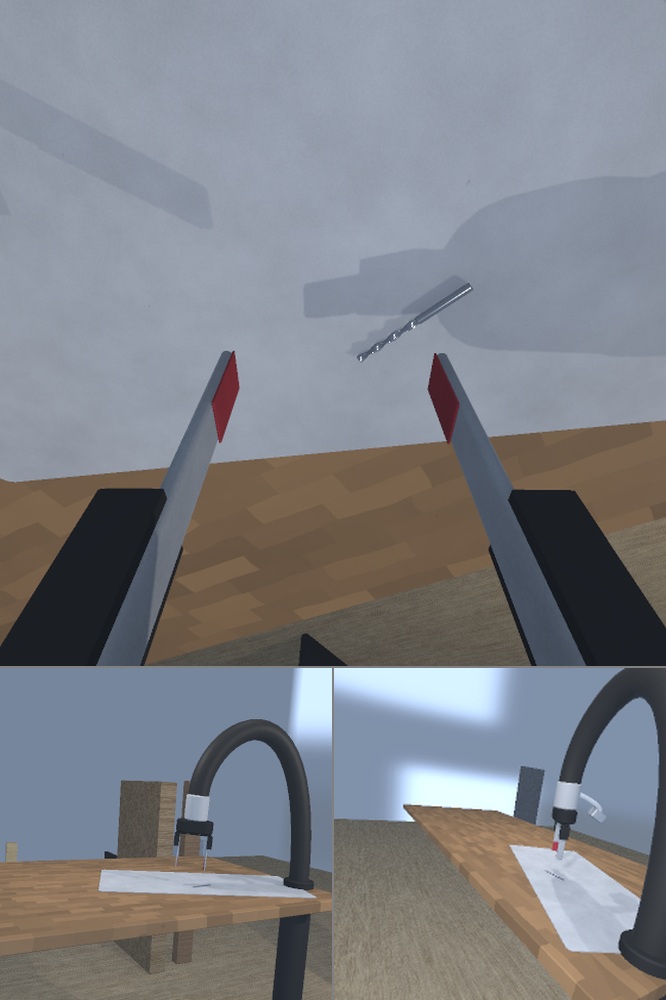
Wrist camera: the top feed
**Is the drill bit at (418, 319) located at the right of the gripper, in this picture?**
yes

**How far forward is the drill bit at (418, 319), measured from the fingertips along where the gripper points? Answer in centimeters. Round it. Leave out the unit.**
5

